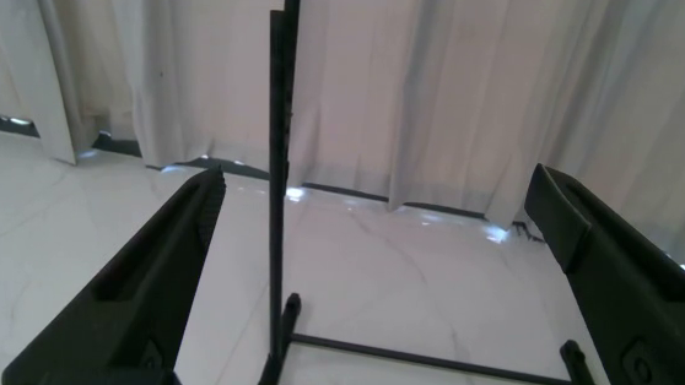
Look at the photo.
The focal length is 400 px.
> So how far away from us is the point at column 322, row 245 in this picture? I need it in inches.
Roughly 50.8 in.
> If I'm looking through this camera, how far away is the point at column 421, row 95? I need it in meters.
Around 1.349 m.
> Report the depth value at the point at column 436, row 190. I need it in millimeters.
About 1514 mm.
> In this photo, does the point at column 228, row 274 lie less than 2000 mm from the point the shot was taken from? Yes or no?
Yes
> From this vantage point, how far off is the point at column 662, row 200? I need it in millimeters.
I'd estimate 1368 mm.
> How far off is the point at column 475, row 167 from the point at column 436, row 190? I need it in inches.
About 6.6 in apart.
